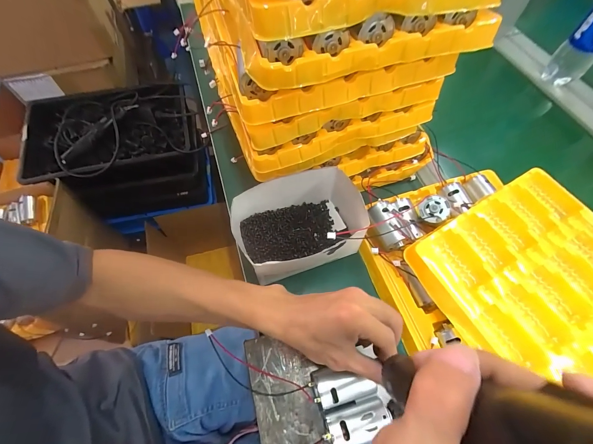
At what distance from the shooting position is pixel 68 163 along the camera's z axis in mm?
717

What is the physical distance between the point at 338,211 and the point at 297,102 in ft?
0.594

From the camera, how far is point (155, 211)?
2.930 feet

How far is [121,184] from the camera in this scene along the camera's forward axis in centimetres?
75.2

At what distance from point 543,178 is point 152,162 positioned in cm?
78.5

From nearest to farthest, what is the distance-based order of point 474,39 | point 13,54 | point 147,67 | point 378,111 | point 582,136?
point 474,39 → point 378,111 → point 582,136 → point 13,54 → point 147,67

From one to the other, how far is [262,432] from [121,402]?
0.210m

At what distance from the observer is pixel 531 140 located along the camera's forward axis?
65.1cm

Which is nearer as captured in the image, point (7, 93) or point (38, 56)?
point (38, 56)

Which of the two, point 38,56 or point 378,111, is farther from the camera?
point 38,56

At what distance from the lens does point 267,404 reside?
29.2 cm

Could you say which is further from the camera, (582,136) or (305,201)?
(582,136)

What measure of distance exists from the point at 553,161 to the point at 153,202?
1047mm

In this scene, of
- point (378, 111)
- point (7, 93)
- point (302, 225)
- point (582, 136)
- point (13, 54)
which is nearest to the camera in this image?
point (378, 111)

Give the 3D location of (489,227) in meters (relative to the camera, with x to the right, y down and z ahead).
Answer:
(0.227, 0.006, 0.330)

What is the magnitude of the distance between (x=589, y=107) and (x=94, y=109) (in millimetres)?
1163

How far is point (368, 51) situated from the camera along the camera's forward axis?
0.240 metres

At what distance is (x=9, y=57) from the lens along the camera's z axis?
671mm

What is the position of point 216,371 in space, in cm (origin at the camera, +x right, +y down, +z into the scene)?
(-11.3, 21.2, 39.6)

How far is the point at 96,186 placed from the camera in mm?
738

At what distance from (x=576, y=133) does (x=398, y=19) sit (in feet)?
1.992

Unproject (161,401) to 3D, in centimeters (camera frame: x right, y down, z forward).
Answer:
(-18.4, 24.5, 38.2)

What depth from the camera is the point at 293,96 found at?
266 mm
